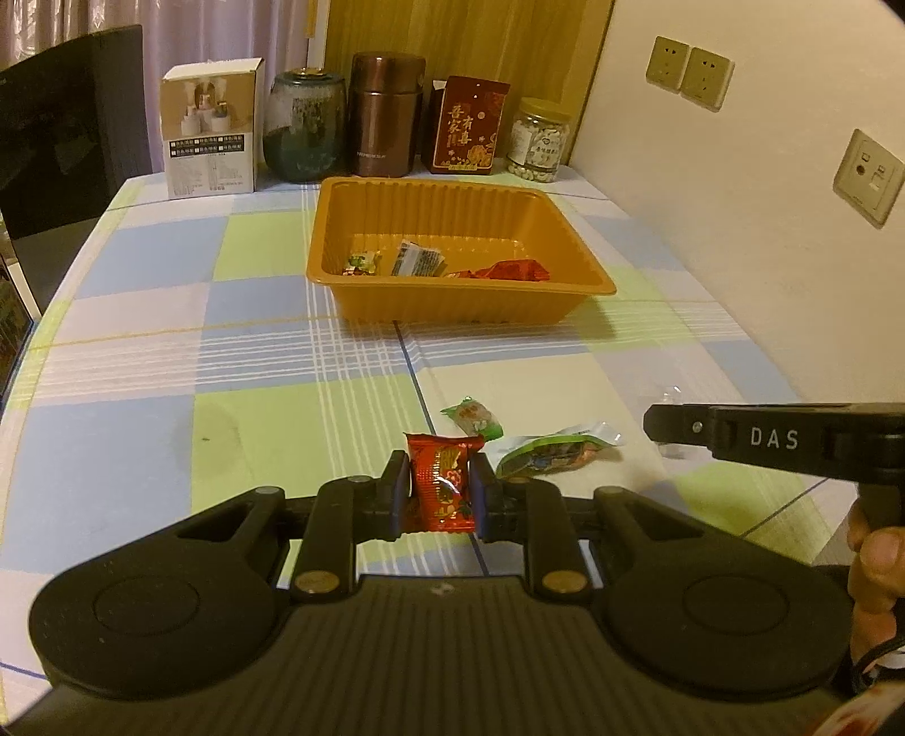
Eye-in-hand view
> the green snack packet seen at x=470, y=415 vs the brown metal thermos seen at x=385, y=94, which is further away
The brown metal thermos
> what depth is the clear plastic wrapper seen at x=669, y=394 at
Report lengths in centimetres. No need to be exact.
37 cm
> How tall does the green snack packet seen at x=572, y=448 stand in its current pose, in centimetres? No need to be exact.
4 cm
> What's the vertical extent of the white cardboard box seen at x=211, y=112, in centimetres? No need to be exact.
18 cm
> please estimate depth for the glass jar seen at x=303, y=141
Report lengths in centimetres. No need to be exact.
52 cm
